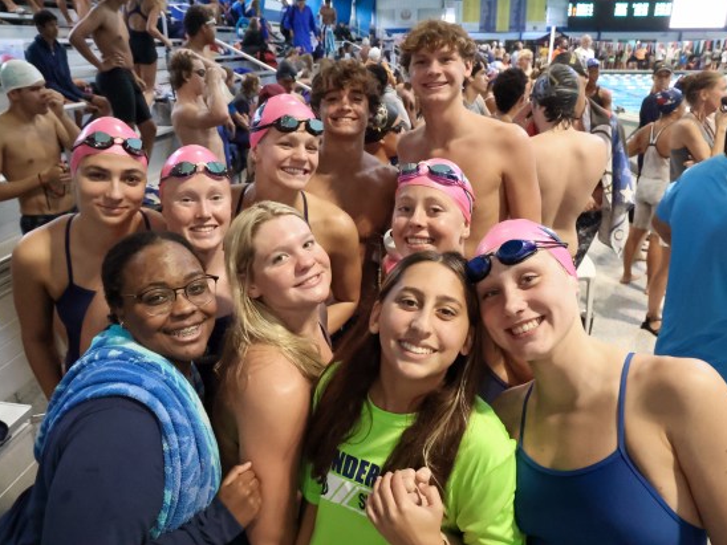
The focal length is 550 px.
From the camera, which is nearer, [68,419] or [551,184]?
[68,419]

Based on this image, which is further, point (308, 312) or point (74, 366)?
point (308, 312)

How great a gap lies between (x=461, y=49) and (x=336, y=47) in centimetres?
1709

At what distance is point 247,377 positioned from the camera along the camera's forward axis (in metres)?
1.52

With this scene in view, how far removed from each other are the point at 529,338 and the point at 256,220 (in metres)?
0.95

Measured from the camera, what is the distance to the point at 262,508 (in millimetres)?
1514

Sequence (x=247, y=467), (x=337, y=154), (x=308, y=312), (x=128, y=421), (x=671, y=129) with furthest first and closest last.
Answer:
(x=671, y=129), (x=337, y=154), (x=308, y=312), (x=247, y=467), (x=128, y=421)

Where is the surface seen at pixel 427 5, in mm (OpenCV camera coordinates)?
(3881, -16096, 33394)

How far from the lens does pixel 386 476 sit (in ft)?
4.29

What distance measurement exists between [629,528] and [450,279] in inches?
27.6

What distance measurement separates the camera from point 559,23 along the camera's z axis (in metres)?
32.3

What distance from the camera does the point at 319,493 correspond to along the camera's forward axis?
1.55 metres

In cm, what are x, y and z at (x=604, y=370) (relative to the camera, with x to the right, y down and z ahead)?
(58, 24, 133)

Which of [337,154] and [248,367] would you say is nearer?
[248,367]

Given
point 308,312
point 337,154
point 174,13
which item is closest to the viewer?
point 308,312

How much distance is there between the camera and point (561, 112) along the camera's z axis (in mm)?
3344

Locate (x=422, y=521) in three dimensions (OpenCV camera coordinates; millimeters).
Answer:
(132, 557, 1236)

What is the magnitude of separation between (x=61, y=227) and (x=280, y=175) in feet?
2.95

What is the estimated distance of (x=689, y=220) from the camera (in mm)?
2190

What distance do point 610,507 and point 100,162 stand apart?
2.05 metres

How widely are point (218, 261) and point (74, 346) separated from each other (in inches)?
25.0

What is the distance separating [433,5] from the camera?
33.4m

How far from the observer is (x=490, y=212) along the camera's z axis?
9.18ft
